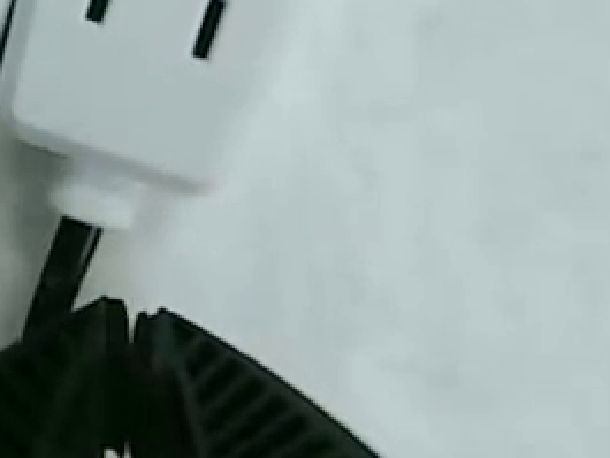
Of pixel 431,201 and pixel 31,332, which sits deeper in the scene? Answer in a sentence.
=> Pixel 431,201 is the farther one.
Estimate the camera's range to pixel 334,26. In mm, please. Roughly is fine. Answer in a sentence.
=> That's 135 millimetres.
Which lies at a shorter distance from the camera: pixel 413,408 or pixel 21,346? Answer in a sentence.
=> That's pixel 21,346.
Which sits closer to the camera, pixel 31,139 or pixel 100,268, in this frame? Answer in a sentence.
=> It's pixel 31,139.
